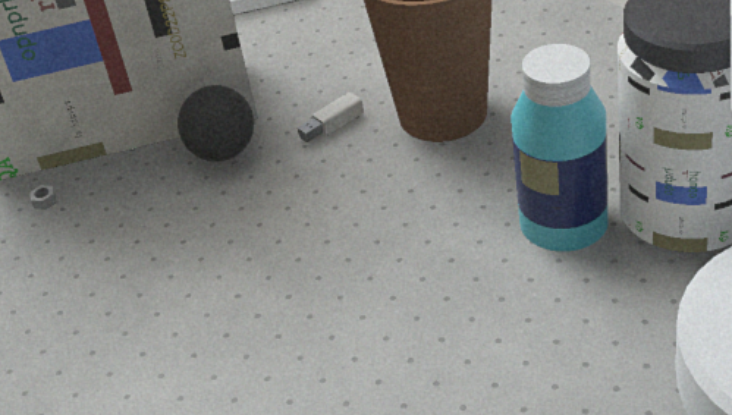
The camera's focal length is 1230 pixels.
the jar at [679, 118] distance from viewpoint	21 in
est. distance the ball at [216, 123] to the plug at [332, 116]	3 in
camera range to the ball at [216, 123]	26 in
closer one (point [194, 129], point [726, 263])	point [726, 263]
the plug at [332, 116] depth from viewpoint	27 in
